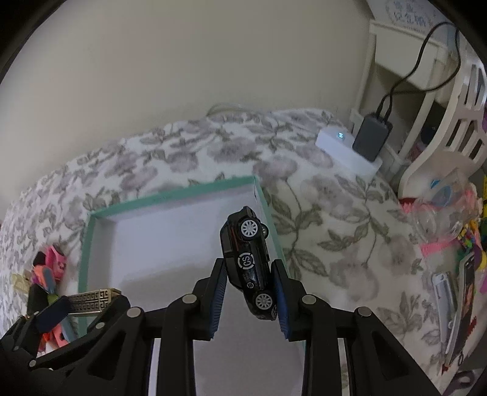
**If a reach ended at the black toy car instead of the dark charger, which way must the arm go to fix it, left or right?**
Right.

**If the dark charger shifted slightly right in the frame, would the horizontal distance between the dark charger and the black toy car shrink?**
No.

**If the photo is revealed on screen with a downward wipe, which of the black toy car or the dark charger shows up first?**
The dark charger.

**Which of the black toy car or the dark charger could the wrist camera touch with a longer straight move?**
The dark charger.

